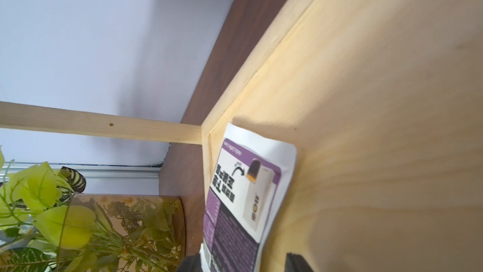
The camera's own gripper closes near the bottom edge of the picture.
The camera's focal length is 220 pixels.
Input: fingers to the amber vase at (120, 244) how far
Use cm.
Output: 28.2 centimeters
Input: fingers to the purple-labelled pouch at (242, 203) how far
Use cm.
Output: 4.9 centimeters
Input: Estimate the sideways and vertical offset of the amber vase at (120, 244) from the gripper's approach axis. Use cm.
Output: 16.0 centimeters left and 17.2 centimeters down
